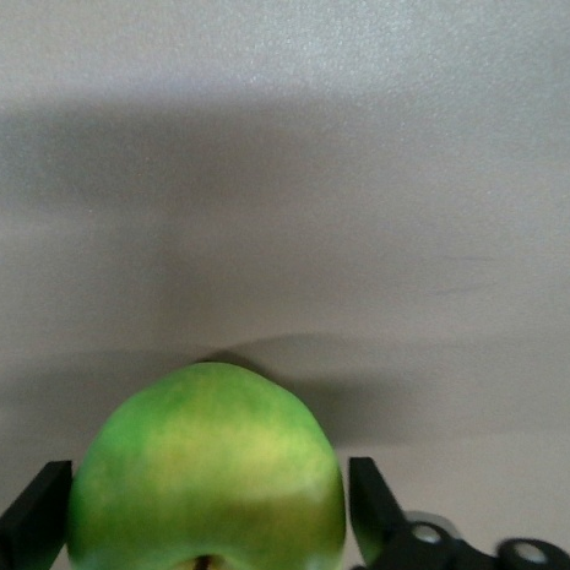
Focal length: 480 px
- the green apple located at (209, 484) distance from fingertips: 2 in.
